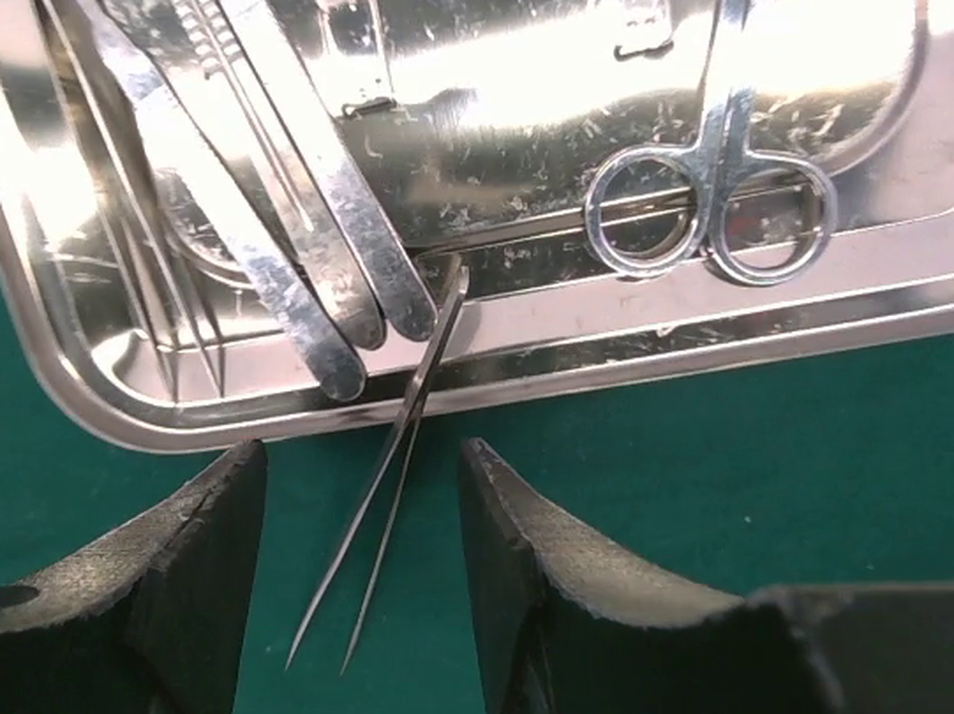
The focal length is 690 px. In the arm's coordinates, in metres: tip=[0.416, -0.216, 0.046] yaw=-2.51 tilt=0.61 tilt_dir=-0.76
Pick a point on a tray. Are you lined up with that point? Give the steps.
Tray: at (89, 383)
Going straight down, the gripper lands at: (376, 416)
Gap right in the picture ~ -0.072 m
Gap up in the picture ~ 0.006 m
Picture right, in the arm's axes = (cos(yaw), sin(yaw)) = (cos(-2.51), sin(-2.51)) = (-0.807, -0.590)
Picture up, in the arm's axes = (-sin(yaw), cos(yaw)) = (0.590, -0.807)
Move = gap right * picture right + gap up * picture up = -0.072 * (-0.807, -0.590) + 0.006 * (0.590, -0.807) = (0.062, 0.038) m
Goal = tip + move = (0.416, -0.216) + (0.062, 0.038) = (0.478, -0.178) m
Distance to move = sqrt(0.062**2 + 0.038**2) = 0.073 m
Lined up (within 0.02 m)? 0.073 >= 0.02, so no
